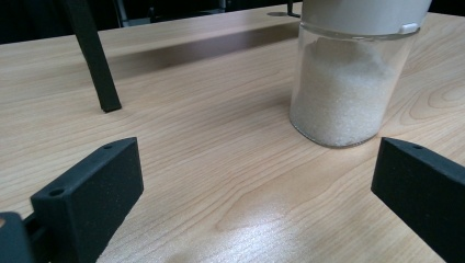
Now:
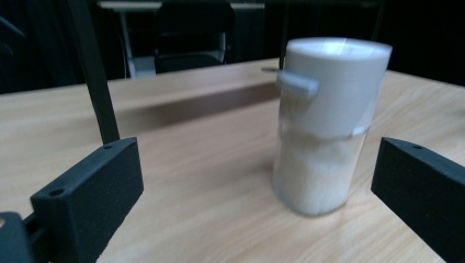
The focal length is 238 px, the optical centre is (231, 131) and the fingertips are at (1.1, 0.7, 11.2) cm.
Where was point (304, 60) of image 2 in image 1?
out of view
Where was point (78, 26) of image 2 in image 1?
out of view
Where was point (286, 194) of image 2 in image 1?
[309, 124]
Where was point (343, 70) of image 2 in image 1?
out of view
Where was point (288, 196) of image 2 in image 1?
[312, 126]
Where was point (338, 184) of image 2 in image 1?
[374, 106]
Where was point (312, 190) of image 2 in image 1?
[341, 114]
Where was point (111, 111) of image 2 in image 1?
[103, 58]
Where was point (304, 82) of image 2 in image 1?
out of view
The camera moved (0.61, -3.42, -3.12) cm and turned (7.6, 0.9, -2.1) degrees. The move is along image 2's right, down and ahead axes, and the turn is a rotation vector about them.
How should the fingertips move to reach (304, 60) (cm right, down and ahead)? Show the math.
Same point in image 1: out of view, so can't triangulate
Estimated depth ≈ 15.6 cm
Right of the camera = (x − centre x) × depth / focal length = (304 − 231) × 15.6 / 238 = 4.8 cm
Down from the camera = (y − centre y) × depth / focal length = (60 − 131) × 15.6 / 238 = -4.7 cm
Offset = (right, down, depth) − fingertips = (4.8, -4.7, 15.6) − (1.1, 0.7, 11.2) = (3.7, -5.4, 4.4) cm
Between the fingers? no
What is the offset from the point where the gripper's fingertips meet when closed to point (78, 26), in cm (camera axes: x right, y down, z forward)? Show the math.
Same point in image 1: out of view, so can't triangulate
Estimated depth ≈ 18.8 cm
Right of the camera = (x − centre x) × depth / focal length = (78 − 231) × 18.8 / 238 = -12.1 cm
Down from the camera = (y − centre y) × depth / focal length = (26 − 131) × 18.8 / 238 = -8.3 cm
Offset = (right, down, depth) − fingertips = (-12.1, -8.3, 18.8) − (1.1, 0.7, 11.2) = (-13.2, -9.0, 7.6) cm
Between the fingers? no
